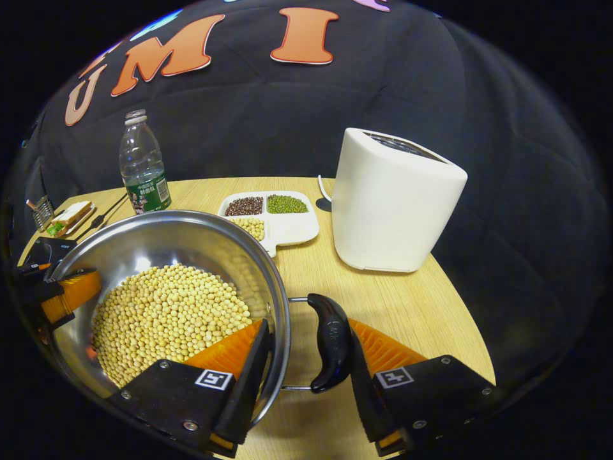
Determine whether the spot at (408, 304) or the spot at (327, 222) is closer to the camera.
spot at (408, 304)
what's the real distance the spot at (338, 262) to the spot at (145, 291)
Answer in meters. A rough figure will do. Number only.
0.24
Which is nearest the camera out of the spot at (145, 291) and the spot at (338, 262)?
spot at (145, 291)
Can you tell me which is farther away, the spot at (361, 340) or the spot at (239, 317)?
spot at (239, 317)
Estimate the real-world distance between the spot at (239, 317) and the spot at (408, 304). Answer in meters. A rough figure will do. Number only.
0.18
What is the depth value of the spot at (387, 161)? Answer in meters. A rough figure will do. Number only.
0.16
